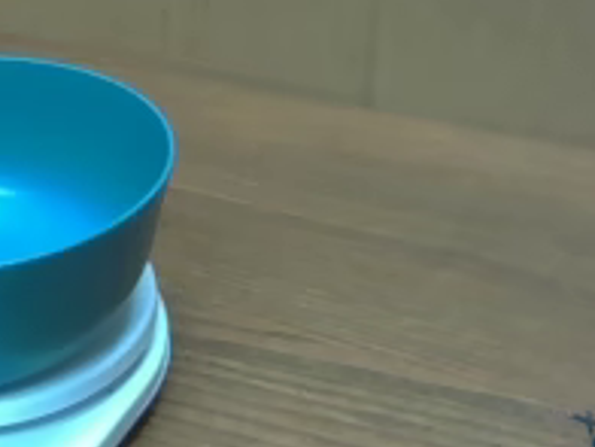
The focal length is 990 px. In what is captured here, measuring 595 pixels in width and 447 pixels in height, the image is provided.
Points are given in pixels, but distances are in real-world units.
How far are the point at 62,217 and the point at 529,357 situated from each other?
7.98 inches

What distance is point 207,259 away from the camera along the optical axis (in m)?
0.479

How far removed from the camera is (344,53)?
65.0 cm

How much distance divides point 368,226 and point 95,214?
0.555 ft

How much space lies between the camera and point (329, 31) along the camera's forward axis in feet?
2.119

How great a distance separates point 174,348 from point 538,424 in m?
0.143

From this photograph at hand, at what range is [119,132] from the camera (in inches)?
15.32

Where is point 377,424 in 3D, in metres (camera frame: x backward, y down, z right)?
(-0.397, 0.075, 0.028)

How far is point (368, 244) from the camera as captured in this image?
0.509 m

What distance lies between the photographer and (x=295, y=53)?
2.163 ft

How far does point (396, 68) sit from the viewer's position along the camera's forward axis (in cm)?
64.3

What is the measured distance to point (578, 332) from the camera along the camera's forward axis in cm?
46.1

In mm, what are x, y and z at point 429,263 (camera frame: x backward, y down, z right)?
(-498, 18, 60)

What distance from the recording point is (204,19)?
66.9cm

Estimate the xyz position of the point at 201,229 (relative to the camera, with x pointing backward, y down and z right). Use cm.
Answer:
(-50.4, 0.3, -5.0)

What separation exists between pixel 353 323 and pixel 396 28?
250mm

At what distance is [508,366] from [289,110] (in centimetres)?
25.6
